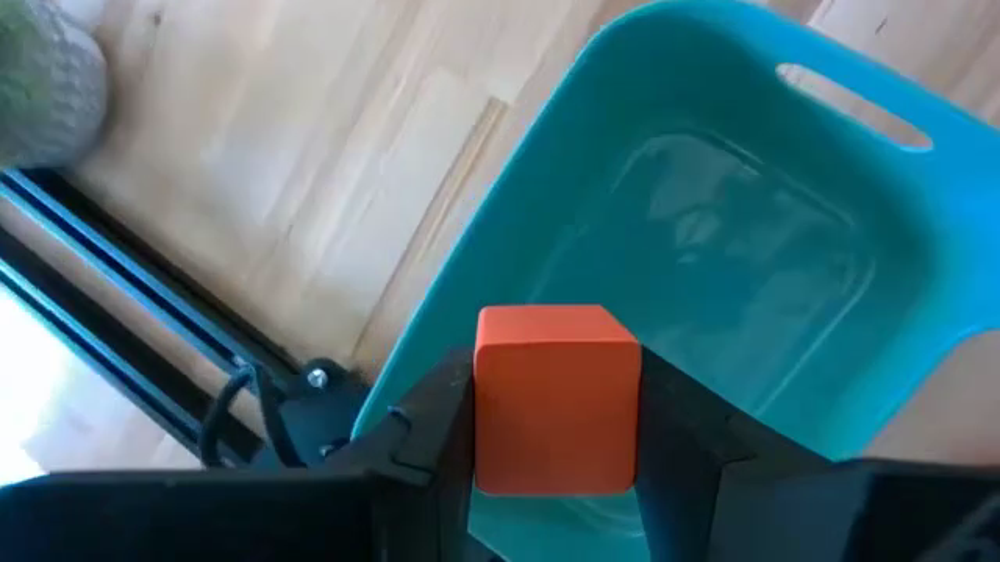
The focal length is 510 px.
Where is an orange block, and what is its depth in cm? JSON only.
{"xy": [557, 397], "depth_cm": 8.7}
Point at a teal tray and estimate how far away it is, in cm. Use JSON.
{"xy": [875, 203], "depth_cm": 18.8}
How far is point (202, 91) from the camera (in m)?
0.274
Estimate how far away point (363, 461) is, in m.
0.061
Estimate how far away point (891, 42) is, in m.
0.193
